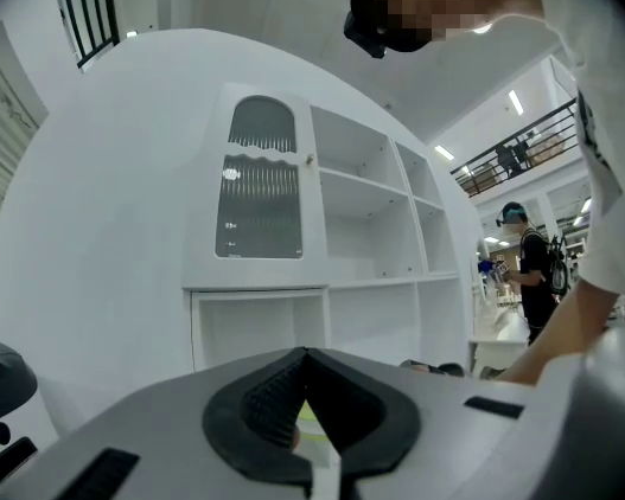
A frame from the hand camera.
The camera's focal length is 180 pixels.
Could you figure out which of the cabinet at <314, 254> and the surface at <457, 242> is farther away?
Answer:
The more distant is the surface at <457, 242>.
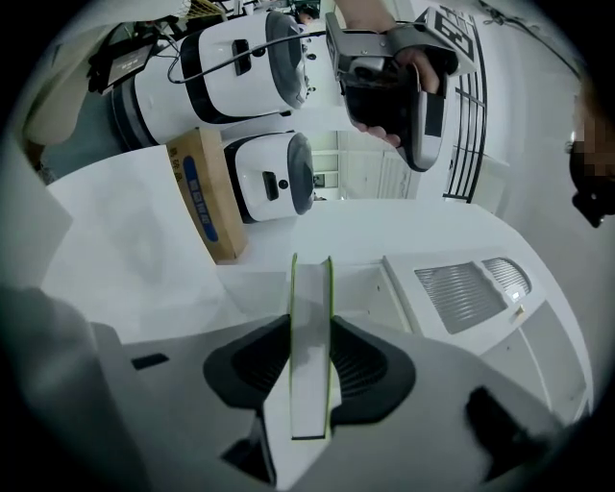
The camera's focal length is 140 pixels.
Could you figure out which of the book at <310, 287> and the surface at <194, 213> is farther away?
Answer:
The more distant is the surface at <194, 213>.
